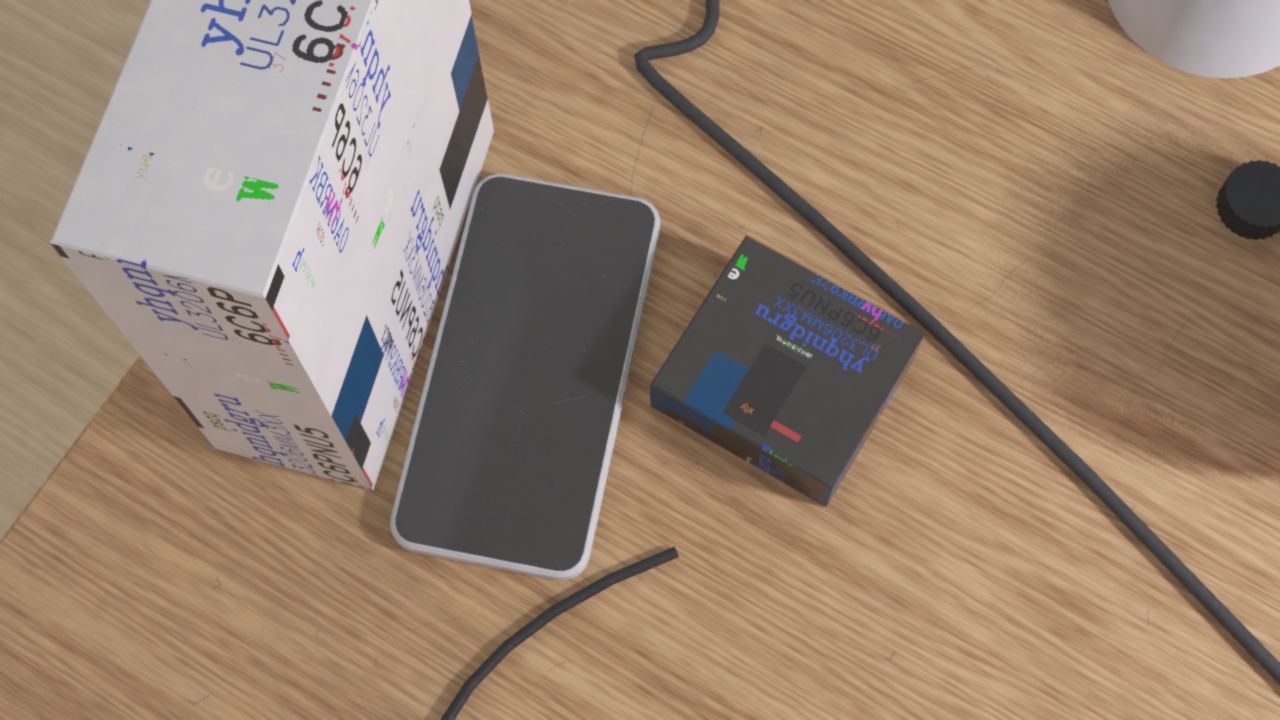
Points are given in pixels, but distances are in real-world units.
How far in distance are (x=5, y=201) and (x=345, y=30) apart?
1.241 m

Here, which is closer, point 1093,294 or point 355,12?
point 355,12

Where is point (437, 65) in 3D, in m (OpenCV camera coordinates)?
(-0.068, -0.099, 0.610)

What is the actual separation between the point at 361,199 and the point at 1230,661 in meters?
0.350

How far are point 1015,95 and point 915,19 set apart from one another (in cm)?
5.2

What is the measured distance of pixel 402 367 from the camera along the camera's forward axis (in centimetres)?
67.1

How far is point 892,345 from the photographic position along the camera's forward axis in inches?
26.14

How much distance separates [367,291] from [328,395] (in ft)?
0.126

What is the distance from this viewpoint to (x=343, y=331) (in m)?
0.578

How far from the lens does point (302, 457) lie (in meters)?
0.655

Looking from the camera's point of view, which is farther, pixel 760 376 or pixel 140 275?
pixel 760 376

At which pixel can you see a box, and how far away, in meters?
(785,370), 0.661 meters

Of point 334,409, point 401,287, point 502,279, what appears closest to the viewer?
point 334,409

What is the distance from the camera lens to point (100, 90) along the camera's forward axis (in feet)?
5.546

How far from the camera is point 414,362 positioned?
688 millimetres

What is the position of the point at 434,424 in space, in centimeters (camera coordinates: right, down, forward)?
(-7.7, 2.4, 67.5)

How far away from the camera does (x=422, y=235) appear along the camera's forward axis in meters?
0.650

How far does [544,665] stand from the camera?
25.69 inches
